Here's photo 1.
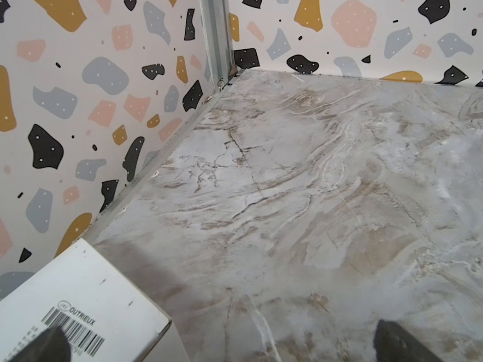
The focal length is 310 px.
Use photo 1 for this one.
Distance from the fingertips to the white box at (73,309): 10.8 cm.
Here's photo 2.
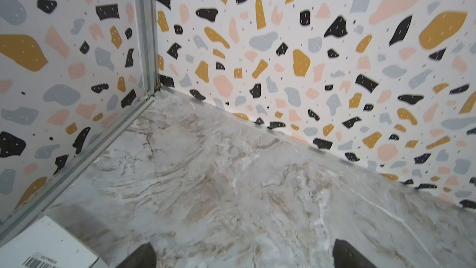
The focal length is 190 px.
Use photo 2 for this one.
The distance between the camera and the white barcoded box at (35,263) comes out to 21.2 cm.
